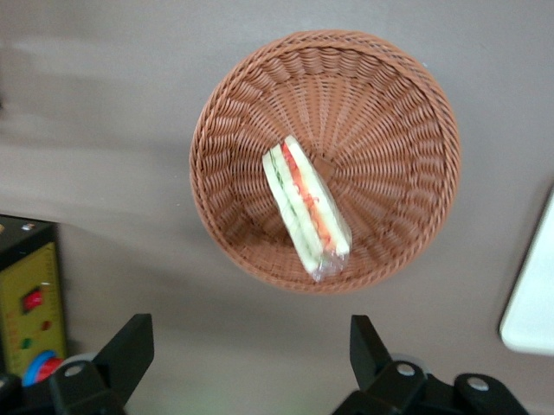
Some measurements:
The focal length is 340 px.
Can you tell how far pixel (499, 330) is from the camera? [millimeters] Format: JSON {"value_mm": 483}
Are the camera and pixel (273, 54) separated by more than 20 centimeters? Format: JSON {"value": true}
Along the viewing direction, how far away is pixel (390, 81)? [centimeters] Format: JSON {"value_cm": 35.0}
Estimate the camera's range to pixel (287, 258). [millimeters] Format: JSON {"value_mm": 434}
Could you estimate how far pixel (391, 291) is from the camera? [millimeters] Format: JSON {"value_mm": 471}
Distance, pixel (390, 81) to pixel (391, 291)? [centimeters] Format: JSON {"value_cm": 28.0}
